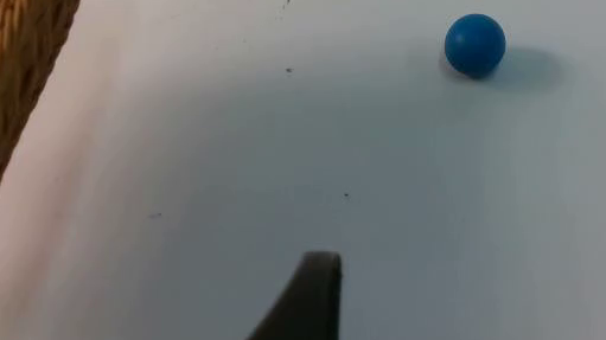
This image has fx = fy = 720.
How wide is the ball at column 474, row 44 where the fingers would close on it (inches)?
1.7 in
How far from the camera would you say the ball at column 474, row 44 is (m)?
0.496 m
